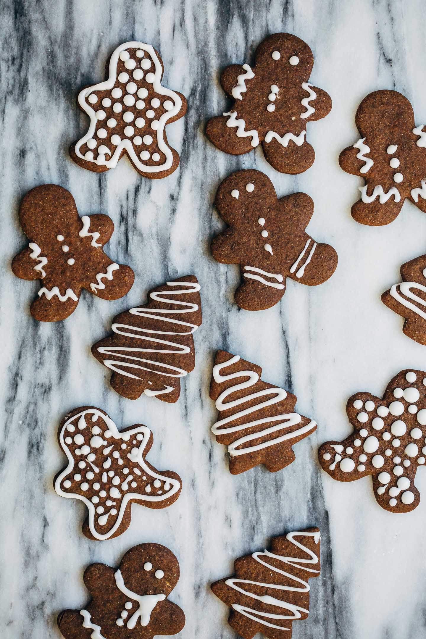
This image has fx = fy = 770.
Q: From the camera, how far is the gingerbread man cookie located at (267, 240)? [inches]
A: 18.7 in.
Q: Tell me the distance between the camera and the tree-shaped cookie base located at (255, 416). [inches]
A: Estimated at 18.8 in.
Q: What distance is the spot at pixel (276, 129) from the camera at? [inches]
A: Depth: 18.7 in.
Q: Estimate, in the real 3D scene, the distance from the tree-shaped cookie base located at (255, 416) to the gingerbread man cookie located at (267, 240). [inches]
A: Somewhere around 4.3 in.
